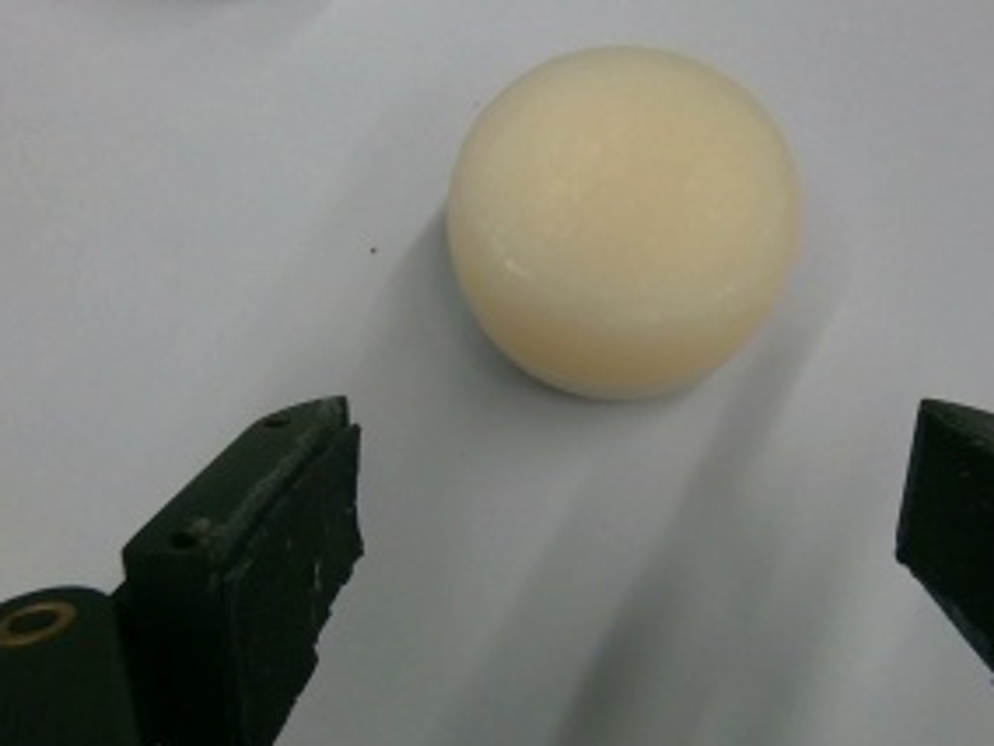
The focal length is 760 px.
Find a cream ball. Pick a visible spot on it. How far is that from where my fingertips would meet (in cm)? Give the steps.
Where the fingertips would meet: at (628, 446), depth ≈ 11.4 cm
Cream ball: at (624, 222), depth ≈ 13.1 cm
Forward = object depth − fingertip depth = 13.1 − 11.4 = 1.7 cm
Right of the fingertips ≈ 0.1 cm
Down from the fingertips ≈ -3.7 cm
Straight-line distance = √(forward² + right² + down²) = √(1.7² + 0.1² + (-3.7)²) = 4.1 cm
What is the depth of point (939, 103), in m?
0.186
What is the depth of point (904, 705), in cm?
14.1
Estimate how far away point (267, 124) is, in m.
0.188
